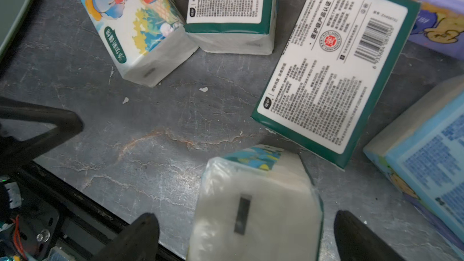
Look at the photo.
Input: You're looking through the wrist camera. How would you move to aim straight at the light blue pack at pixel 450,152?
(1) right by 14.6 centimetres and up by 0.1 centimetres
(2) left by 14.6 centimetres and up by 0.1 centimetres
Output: 1
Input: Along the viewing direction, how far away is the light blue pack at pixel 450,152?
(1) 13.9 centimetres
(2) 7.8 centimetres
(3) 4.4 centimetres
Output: 1
